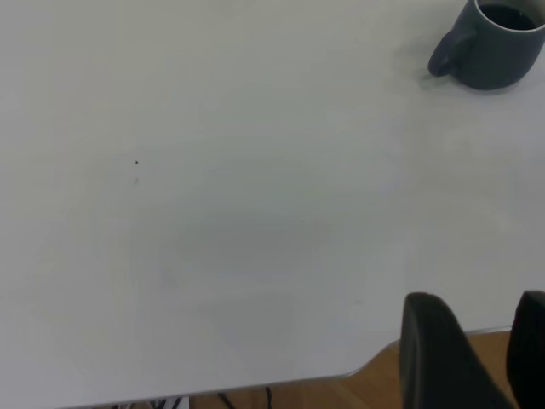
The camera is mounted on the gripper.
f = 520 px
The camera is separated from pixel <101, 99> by 0.573 meters.
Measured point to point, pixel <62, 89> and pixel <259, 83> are 0.216 meters apart.
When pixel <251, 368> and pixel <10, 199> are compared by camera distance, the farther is pixel <10, 199>.
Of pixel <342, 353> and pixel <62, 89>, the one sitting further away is pixel <62, 89>.
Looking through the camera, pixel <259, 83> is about 0.582 meters away.
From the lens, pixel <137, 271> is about 0.486 meters away.
